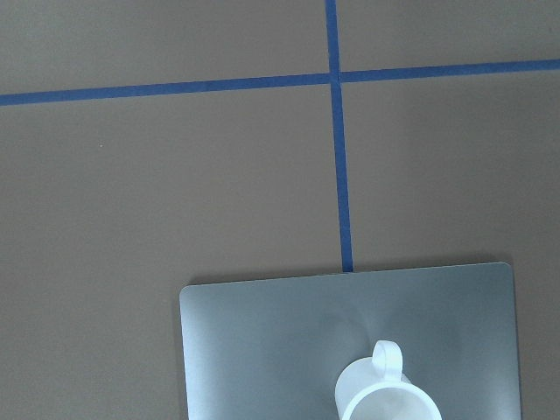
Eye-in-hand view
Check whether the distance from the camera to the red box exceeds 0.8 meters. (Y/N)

Not found

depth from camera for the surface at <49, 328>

Approximately 0.383 meters

